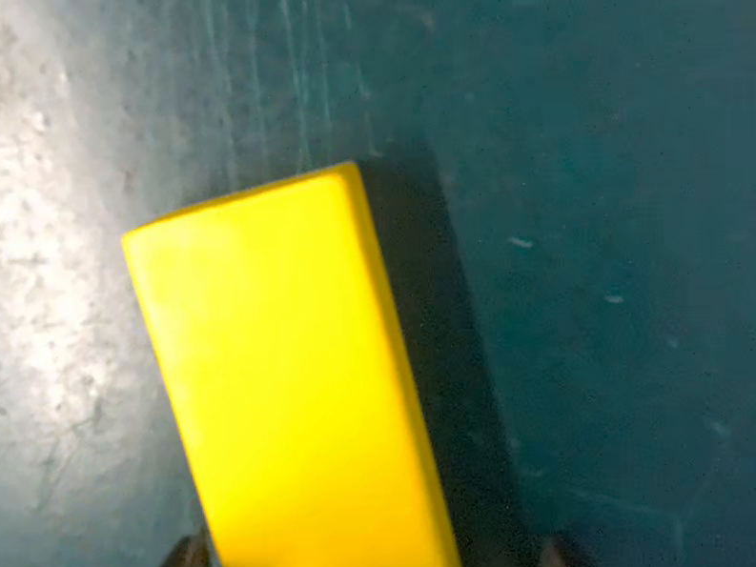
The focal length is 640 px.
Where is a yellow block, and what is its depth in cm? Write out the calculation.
Position in the image: (260, 269)
Edges: (218, 552), (441, 490)
Apparent size = sqrt((441 - 218)**2 + (552 - 490)**2) = 231 px
True size ~ 2.9 cm
Distance from the camera = focal length * true size / apparent size = 640 * 2.9 / 231 = 8.0 cm
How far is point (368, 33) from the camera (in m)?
0.089
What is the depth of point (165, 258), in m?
0.076
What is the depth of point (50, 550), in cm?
10.5
